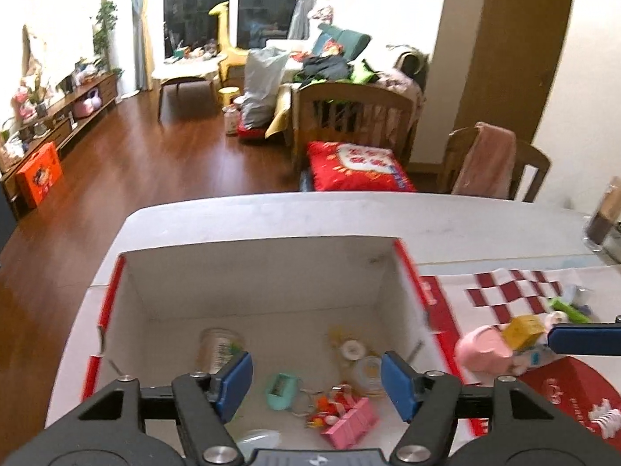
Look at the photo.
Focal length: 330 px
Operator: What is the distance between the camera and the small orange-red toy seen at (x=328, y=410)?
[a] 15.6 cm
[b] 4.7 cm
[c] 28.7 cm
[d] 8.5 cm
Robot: c
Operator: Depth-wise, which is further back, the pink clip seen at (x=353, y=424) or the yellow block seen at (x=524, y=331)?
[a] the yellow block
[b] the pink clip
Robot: a
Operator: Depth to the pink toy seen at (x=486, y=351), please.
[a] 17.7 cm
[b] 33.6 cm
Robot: b
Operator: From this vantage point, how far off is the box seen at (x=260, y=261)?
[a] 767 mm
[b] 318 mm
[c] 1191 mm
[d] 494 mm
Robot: b
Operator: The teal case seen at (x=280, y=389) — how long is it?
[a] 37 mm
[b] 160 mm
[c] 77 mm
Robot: a
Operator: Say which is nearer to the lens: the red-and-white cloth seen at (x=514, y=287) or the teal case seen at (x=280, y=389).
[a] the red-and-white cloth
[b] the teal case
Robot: b
